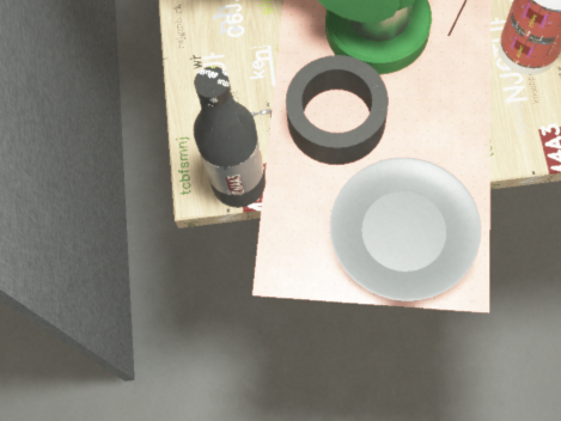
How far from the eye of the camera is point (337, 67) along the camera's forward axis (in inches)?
35.94

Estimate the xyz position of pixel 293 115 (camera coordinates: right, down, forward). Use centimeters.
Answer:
(1.4, -10.2, 89.6)

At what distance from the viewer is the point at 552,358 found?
5.704 ft

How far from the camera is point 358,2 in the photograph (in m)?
0.82

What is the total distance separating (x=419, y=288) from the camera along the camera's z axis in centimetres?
86.0

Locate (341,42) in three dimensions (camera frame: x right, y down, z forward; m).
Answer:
(0.069, -0.189, 0.938)

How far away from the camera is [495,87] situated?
94.8cm

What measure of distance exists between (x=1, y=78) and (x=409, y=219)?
610 millimetres

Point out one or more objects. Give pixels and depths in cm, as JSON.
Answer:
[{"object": "bottle", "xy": [227, 141], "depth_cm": 77.0}]

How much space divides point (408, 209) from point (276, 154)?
158 mm

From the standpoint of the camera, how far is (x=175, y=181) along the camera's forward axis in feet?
3.05

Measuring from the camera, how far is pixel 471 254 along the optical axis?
2.842 feet

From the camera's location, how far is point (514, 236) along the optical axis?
183.2 centimetres
